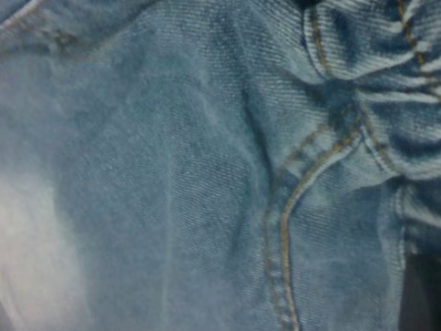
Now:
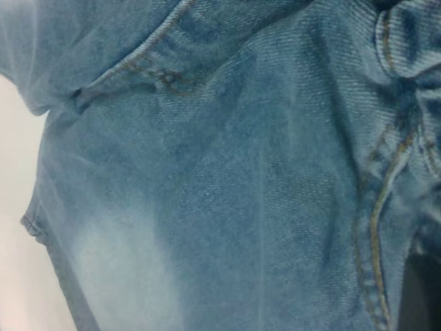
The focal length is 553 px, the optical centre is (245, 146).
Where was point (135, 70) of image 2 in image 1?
[27, 28]
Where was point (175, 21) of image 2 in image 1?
out of view
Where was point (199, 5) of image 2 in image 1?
out of view
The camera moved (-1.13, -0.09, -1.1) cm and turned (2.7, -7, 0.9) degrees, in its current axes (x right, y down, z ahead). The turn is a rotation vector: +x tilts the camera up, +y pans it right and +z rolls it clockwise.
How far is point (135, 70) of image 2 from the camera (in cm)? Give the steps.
Match in image 1: (27, 28)
Lens distortion: small
Without the rotation = (27, 28) rotated by (-2.7, 7, -0.9) degrees = (102, 62)
Disparity in x = 102 - 135 = -33 px
Pixels from centre = 102 - 245 = -143 px
Depth = (focal length · move right - pixels from centre · move ahead) / disparity = (553 · (-1.13) - (-143) · (-1.1)) / (-33) = (-624.89 - 157.3) / (-33) = -782.19 / (-33) = 23.7 cm
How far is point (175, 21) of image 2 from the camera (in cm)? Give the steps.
Match in image 1: out of view, so can't triangulate
Depth by eye ≈ 20.4 cm
